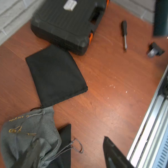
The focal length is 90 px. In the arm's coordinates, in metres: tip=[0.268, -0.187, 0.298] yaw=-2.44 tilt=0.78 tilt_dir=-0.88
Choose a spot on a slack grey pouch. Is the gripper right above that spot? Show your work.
Slack grey pouch: pixel (30, 127)
Going straight down, the gripper lands at: (71, 124)
Offset right in the image ≈ -0.122 m
Offset up in the image ≈ -0.005 m
Image right, in the arm's axes = (cos(yaw), sin(yaw)) = (cos(-2.44), sin(-2.44)) = (-0.764, -0.645)
Image up, in the arm's axes = (-sin(yaw), cos(yaw)) = (0.645, -0.764)
Move = offset right · image right + offset up · image up = -0.122 · (-0.764, -0.645) + (-0.005) · (0.645, -0.764) = (0.090, 0.083) m
Target = tip + move = (0.268, -0.187) + (0.090, 0.083) = (0.358, -0.104) m
Distance to move = √(0.090² + 0.083²) = 0.122 m
Lined up (within 0.02 m)? 0.122 ≥ 0.02, so no
